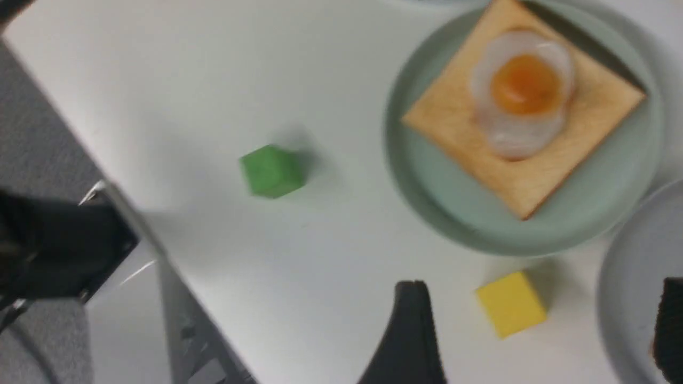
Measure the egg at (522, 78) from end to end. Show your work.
True size ≈ 8.4 cm
Edge pixels: (504, 157), (534, 32)
Size in the image = √((534 - 504)² + (157 - 32)²) = 129 px
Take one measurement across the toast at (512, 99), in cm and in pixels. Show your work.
True size ≈ 11.5 cm
Edge pixels: (455, 54), (585, 158)
Size in the image = √((585 - 455)² + (158 - 54)²) = 166 px
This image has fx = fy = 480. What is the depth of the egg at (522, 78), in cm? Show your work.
Distance = focal length × true size / size in the image = 480 × 8.4 / 129 = 31.3 cm
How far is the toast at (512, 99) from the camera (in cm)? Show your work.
Distance = focal length × true size / size in the image = 480 × 11.5 / 166 = 33.3 cm
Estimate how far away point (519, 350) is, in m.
0.346
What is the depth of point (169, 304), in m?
0.491
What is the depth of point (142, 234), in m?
0.484
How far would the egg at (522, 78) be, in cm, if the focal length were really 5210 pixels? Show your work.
Distance = focal length × true size / size in the image = 5210 × 8.4 / 129 = 339.3 cm
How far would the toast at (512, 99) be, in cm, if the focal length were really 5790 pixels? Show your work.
Distance = focal length × true size / size in the image = 5790 × 11.5 / 166 = 401.1 cm
